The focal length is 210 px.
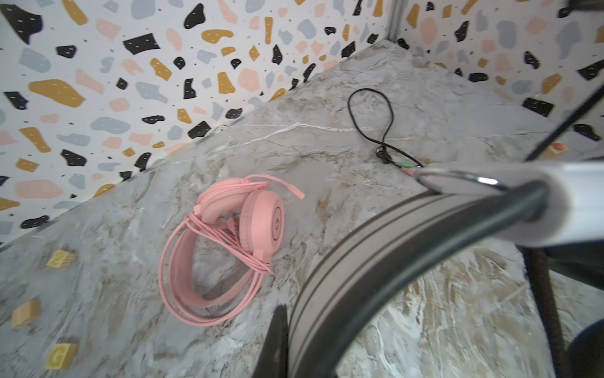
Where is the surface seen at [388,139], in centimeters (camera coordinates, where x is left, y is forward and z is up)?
(-20.0, 47.0, 12.4)

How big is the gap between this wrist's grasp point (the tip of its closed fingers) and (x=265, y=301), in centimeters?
27.1

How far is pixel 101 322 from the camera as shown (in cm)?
35.2

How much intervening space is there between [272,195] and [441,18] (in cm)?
66.8

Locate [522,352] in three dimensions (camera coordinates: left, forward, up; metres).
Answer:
(-0.294, 0.276, -0.187)

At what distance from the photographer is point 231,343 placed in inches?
12.46

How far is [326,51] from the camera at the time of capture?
2.016ft

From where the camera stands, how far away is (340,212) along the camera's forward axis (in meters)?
0.398

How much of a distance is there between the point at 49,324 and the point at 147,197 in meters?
0.246

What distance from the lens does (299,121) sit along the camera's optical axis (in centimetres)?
53.0

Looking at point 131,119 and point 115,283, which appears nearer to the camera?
point 115,283

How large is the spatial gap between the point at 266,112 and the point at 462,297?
0.537 metres

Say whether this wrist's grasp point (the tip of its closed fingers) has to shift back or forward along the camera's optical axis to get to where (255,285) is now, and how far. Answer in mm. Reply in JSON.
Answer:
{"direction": "forward", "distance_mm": 239}

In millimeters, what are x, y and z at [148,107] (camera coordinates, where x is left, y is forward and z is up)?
(322, 455, 183)

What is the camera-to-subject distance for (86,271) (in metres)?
0.398

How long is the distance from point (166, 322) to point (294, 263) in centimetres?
22.3

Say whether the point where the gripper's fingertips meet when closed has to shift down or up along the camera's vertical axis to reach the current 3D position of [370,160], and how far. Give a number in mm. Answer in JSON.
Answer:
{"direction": "up", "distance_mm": 127}

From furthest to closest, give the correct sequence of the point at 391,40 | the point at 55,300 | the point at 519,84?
the point at 391,40
the point at 519,84
the point at 55,300

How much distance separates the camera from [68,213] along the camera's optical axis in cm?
47.9

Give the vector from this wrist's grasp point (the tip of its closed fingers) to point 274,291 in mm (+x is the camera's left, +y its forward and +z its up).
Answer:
(37, 251, -90)

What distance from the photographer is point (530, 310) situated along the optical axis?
29.6cm

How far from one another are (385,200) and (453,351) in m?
0.225

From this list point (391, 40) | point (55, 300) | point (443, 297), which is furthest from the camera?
point (391, 40)

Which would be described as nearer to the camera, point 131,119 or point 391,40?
point 131,119

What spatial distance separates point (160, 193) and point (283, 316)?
488mm

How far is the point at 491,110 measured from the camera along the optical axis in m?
0.477
